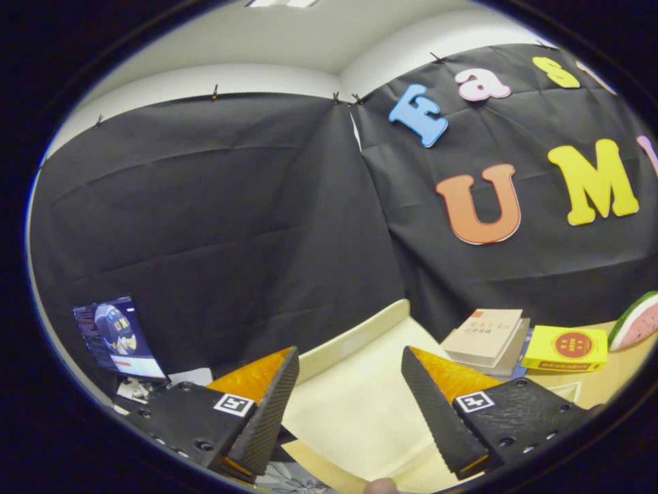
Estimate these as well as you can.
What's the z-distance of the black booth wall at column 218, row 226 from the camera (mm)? Depth: 723 mm.
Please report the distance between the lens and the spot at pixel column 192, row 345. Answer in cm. Close to 68.1 cm.
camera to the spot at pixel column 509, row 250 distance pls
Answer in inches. 23.7 in from the camera.
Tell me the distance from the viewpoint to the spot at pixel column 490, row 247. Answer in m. About 0.667 m from the camera.
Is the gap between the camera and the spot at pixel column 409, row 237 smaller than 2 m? Yes
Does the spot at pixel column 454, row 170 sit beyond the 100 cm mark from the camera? No
